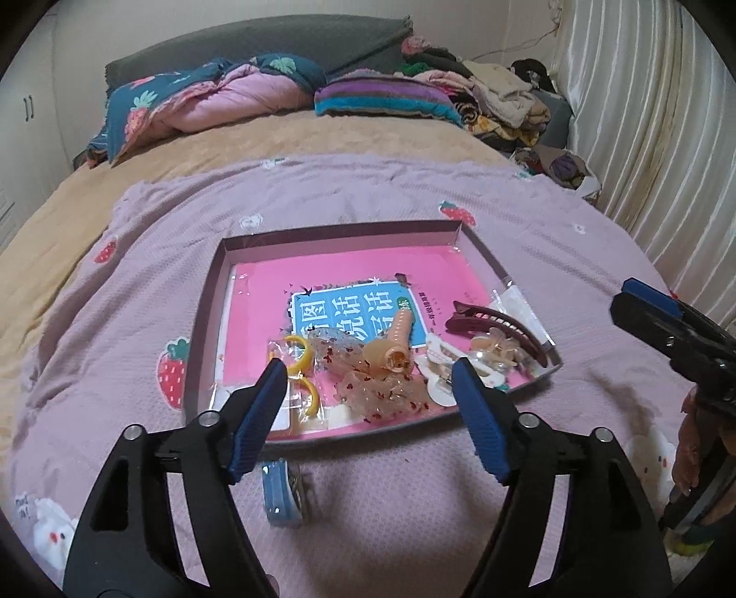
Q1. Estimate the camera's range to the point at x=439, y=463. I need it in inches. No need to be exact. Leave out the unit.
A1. 7

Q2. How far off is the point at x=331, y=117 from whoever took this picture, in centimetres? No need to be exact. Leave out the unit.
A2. 91

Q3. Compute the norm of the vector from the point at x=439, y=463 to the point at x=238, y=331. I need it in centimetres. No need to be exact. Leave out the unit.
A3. 21

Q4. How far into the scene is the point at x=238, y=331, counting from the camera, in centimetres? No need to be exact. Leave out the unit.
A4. 25

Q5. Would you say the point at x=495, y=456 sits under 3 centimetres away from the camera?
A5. nope

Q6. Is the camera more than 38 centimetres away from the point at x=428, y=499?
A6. nope

